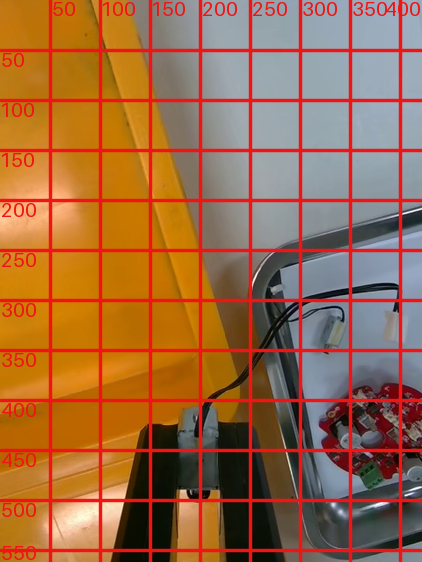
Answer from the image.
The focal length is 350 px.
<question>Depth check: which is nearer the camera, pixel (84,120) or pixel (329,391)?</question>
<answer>pixel (84,120)</answer>
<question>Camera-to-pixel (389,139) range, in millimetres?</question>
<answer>244 millimeters</answer>
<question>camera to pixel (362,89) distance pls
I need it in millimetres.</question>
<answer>237 millimeters</answer>
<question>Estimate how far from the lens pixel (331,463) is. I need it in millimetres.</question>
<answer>285 millimeters</answer>
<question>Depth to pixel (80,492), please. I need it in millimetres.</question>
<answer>202 millimeters</answer>
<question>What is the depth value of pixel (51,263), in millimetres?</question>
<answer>242 millimeters</answer>
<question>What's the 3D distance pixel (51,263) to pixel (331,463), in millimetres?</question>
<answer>274 millimeters</answer>
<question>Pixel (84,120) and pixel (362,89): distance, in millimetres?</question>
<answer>191 millimeters</answer>
